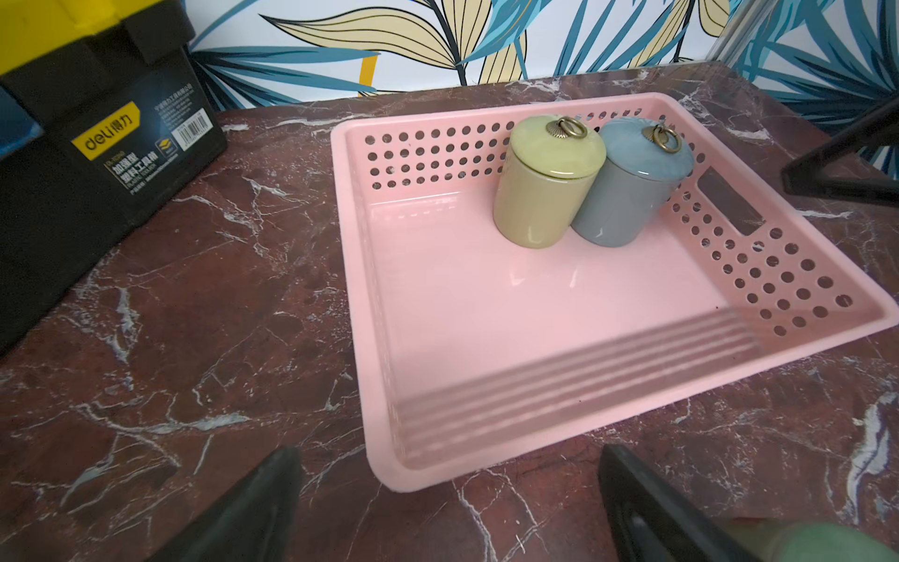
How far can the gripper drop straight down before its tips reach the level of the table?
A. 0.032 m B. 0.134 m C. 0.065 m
B. 0.134 m
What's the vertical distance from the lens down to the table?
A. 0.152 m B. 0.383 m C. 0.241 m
C. 0.241 m
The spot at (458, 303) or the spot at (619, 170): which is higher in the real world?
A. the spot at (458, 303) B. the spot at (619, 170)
B. the spot at (619, 170)
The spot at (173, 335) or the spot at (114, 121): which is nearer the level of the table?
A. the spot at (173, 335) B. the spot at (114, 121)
A. the spot at (173, 335)
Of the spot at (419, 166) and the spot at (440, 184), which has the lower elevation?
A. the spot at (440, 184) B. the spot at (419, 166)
A. the spot at (440, 184)
